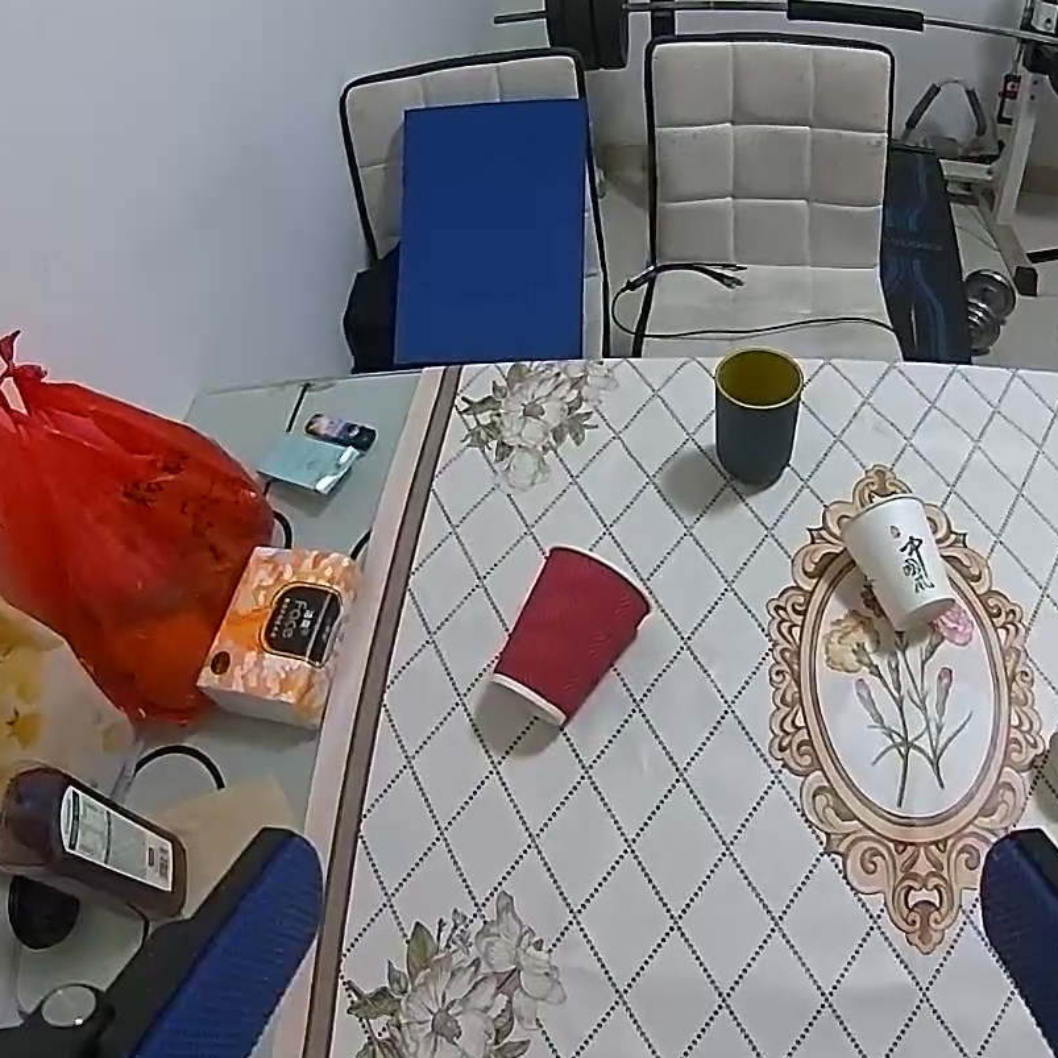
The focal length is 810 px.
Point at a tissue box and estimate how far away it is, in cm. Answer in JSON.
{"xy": [283, 635], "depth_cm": 58.3}
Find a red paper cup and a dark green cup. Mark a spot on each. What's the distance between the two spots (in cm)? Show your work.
Red paper cup: at (567, 635), depth ≈ 56.4 cm
Dark green cup: at (758, 415), depth ≈ 61.7 cm
Difference across the image ≈ 22.0 cm
Depth difference = 61.7 - 56.4 = 5.3 cm
Distance = √(difference across the image² + depth difference²) = √(22.0² + 5.3²) = 22.6 cm
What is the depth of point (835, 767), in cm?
56.1
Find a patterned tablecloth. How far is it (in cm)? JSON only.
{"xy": [643, 863], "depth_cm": 53.4}
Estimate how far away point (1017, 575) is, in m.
0.636
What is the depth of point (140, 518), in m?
0.548
